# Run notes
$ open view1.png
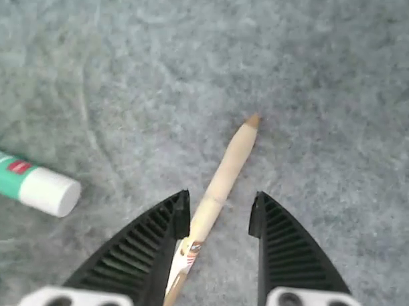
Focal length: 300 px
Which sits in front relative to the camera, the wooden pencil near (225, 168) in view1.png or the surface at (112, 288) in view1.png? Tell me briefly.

Closer: the surface at (112, 288) in view1.png

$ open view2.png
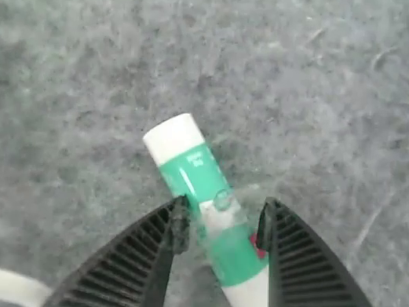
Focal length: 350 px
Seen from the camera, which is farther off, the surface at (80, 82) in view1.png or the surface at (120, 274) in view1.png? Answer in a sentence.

The farther one is the surface at (80, 82) in view1.png.

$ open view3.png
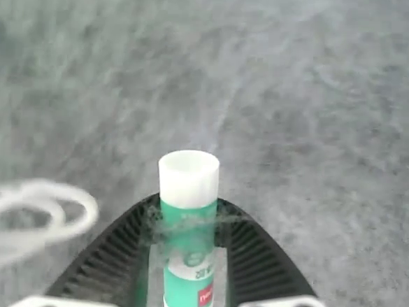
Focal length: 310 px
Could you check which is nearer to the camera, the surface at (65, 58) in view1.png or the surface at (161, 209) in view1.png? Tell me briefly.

Going with the surface at (161, 209) in view1.png.

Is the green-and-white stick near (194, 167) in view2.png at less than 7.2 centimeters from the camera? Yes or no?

No

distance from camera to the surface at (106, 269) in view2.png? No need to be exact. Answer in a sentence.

The depth is 10 centimeters.

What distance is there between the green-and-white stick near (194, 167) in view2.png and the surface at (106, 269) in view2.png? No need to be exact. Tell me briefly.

~4 centimeters

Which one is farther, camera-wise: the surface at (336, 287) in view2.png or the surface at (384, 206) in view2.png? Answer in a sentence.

The surface at (384, 206) in view2.png is farther.

